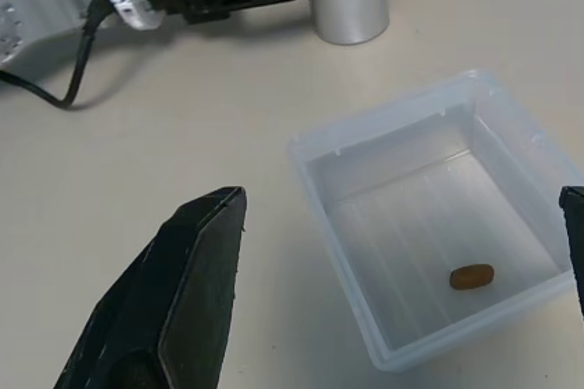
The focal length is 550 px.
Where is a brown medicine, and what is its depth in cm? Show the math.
Location: (470, 275)
Edges: (450, 280), (494, 273)
Span in the image = sqrt((494 - 450)^2 + (280 - 273)^2) = 45 px
Real span ≈ 2.0 cm
Distance from the camera = focal length * real span / span in the image = 550 * 2.0 / 45 = 24.4 cm
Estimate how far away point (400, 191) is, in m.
0.289
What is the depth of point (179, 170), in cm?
31.6
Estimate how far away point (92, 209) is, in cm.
30.5
